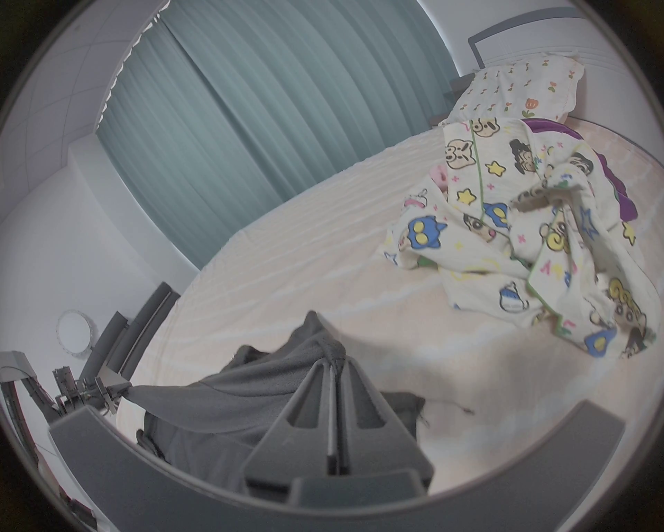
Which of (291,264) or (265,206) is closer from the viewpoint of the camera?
(291,264)

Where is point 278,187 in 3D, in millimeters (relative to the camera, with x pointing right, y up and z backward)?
(-452, 665, -1418)

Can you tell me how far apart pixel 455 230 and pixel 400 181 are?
0.348 m

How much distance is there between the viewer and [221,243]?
6.267 feet

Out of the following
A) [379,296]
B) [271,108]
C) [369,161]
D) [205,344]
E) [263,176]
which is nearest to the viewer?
[379,296]

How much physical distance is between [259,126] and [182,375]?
1571 mm

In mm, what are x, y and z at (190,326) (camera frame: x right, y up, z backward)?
(-448, -191, -460)

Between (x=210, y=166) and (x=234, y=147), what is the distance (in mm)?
333

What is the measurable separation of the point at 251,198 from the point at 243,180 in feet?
0.564

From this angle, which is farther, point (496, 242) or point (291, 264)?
point (291, 264)

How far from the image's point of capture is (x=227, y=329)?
13.11 inches

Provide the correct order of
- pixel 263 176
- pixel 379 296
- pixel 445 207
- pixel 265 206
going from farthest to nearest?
pixel 265 206 > pixel 263 176 > pixel 379 296 > pixel 445 207

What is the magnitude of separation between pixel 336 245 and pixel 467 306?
0.834 feet

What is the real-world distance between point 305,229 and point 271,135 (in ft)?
3.832

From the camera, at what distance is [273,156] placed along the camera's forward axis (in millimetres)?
1256

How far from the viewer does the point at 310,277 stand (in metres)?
0.316

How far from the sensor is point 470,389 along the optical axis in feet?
0.316

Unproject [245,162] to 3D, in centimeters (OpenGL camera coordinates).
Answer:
(-72.7, 87.7, -129.5)

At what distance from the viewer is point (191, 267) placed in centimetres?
209.6

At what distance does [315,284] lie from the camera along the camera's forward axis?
0.294 metres

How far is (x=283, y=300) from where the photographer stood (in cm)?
30.8

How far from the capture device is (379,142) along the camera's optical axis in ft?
3.756

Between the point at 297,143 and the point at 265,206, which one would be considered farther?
the point at 265,206
